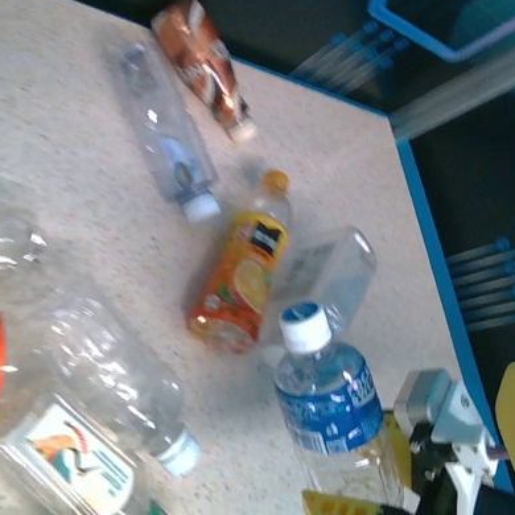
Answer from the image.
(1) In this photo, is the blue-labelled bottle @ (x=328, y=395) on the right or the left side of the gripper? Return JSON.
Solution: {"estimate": "right"}
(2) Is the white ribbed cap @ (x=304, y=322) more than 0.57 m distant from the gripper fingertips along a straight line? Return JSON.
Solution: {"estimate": false}
